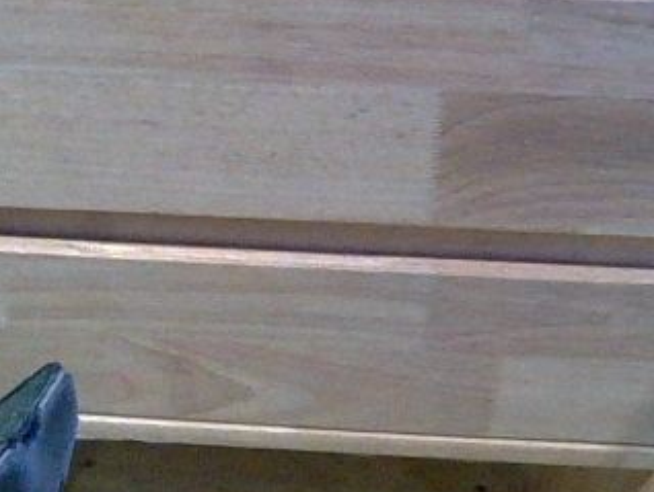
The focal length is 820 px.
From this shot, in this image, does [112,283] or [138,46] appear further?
[112,283]

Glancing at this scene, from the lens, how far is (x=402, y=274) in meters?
0.469

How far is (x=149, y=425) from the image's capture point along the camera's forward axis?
55.2 cm

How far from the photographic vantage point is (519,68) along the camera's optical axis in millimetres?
396

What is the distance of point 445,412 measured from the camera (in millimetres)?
529

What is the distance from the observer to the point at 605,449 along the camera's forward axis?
1.763ft

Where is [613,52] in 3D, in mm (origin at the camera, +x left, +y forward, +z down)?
(-137, 389, -92)

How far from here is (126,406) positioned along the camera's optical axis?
1.793 ft

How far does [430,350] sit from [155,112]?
0.216 metres

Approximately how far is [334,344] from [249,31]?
200 mm

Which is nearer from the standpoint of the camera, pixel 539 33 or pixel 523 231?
pixel 539 33

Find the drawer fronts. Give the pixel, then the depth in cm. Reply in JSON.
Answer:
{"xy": [247, 95], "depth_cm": 41.4}

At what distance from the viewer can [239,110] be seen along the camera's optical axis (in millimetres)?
419

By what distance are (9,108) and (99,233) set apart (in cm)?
9.1

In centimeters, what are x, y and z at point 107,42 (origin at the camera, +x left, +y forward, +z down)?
(10.8, 40.4, -10.1)

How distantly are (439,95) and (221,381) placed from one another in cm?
23.6

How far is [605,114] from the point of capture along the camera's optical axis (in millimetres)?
407
